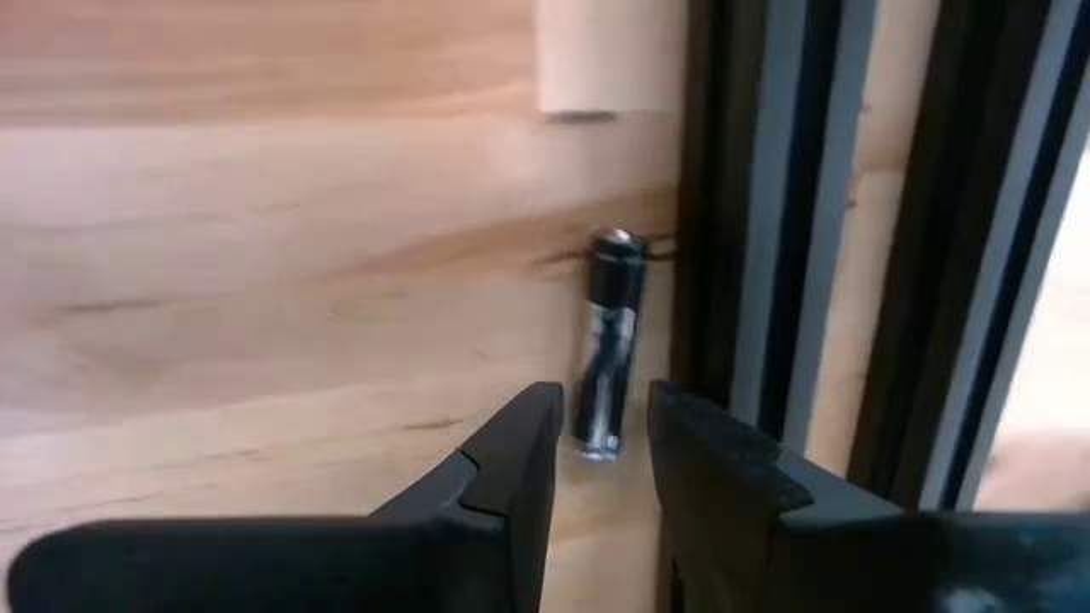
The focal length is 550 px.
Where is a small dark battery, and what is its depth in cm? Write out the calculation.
Location: (619, 249)
Edge pixels: (593, 459), (621, 229)
Size in pixels = √((621 − 593)² + (459 − 229)²) = 232 px
Physical size ≈ 4.6 cm
Depth = focal length × physical size / size in pixels = 550 × 4.6 / 232 = 10.9 cm
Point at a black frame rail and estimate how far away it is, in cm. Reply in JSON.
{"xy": [1005, 104], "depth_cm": 10.5}
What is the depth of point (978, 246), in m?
0.114
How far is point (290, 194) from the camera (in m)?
0.084
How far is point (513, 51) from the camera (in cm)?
8.7
